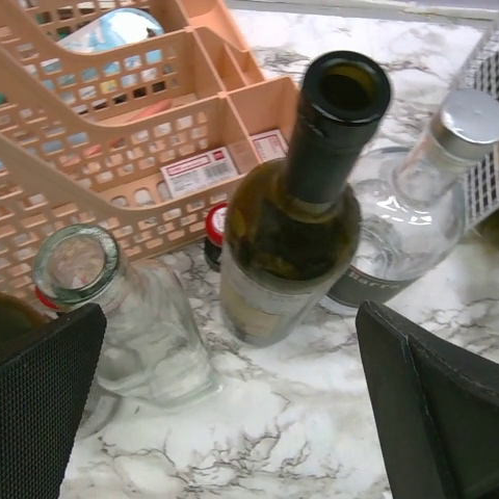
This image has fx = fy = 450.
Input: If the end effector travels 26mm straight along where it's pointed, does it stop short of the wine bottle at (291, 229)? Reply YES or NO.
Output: YES
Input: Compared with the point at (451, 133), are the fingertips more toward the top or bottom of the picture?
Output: bottom
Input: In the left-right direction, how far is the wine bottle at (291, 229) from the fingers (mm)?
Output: 26mm right
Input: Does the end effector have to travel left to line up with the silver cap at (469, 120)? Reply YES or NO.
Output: NO
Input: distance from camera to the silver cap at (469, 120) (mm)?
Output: 214mm
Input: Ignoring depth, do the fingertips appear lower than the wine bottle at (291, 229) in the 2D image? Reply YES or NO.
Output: YES
